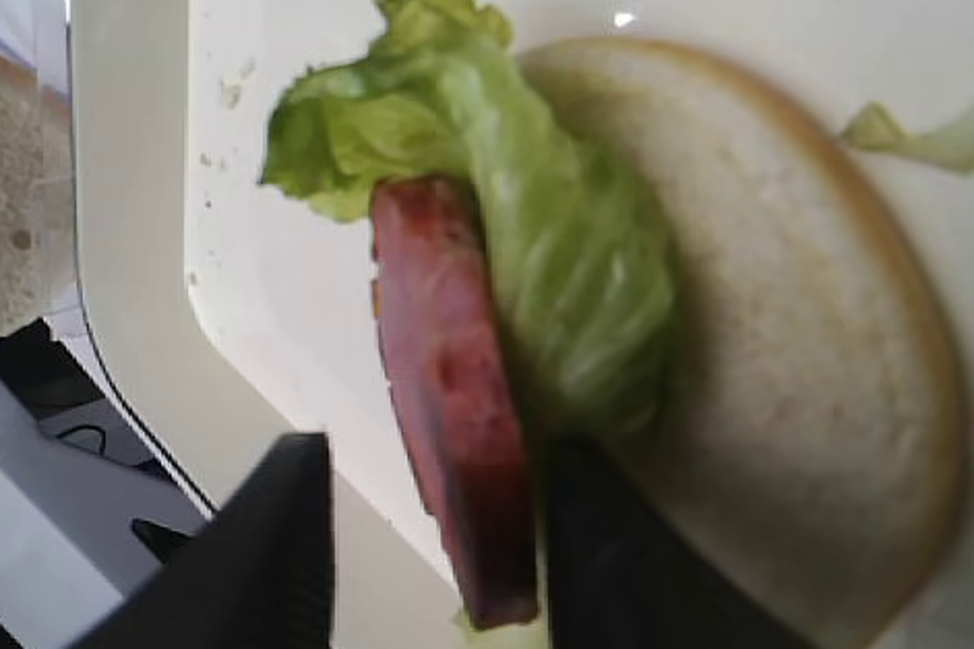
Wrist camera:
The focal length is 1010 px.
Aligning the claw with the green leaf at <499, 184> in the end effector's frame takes 0.01 meters to the right and 0.04 meters up.
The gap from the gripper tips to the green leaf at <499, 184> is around 0.04 meters.
